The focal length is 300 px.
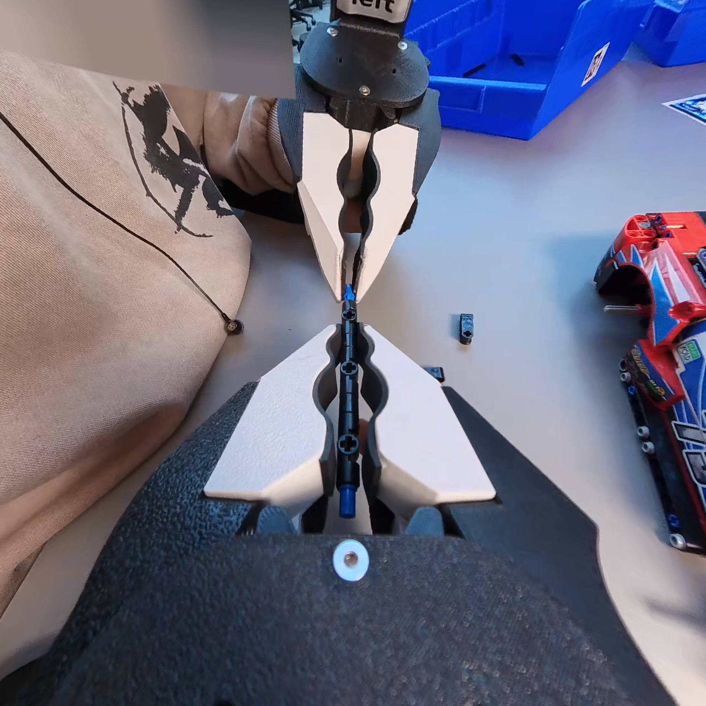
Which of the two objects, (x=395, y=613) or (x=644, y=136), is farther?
(x=644, y=136)

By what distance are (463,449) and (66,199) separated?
0.23 meters

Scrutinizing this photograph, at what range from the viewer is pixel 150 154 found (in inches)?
8.74

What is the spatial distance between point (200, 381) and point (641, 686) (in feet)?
0.75

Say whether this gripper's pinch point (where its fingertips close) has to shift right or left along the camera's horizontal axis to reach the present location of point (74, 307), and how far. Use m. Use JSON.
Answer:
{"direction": "left", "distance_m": 0.149}

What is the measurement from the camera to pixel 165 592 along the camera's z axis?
46mm

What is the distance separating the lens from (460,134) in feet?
1.21

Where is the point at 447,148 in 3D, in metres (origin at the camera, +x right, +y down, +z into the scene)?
(0.113, -0.245, 0.355)

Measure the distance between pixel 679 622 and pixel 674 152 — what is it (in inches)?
15.10

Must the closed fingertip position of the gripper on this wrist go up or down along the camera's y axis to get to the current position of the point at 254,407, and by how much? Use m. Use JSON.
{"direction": "down", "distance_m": 0.030}

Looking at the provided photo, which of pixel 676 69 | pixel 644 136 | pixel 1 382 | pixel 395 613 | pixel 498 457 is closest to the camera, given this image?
pixel 395 613

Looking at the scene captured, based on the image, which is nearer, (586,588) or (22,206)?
(586,588)

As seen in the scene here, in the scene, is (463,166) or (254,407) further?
(463,166)

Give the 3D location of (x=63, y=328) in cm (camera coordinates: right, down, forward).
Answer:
(-15.0, -1.3, 15.4)

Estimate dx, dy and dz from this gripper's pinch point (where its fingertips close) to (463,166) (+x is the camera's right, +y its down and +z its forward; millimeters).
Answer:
(121, -191, 173)

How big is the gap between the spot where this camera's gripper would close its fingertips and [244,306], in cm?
14.3

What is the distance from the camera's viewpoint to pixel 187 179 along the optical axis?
0.822ft

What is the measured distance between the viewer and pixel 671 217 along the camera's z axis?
0.17 metres

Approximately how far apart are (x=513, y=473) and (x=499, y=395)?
0.12 m

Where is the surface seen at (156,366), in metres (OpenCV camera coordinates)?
(-0.124, 0.008, 0.188)

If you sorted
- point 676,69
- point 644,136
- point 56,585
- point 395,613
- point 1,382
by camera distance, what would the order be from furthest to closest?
point 676,69, point 644,136, point 56,585, point 1,382, point 395,613

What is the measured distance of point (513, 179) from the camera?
0.978 ft

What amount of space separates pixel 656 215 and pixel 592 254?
47 mm

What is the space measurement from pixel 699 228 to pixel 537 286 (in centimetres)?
8.0

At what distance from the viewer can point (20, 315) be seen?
139mm

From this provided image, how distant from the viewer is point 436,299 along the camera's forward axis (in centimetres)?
22.8

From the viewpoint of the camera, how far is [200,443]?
0.07 m
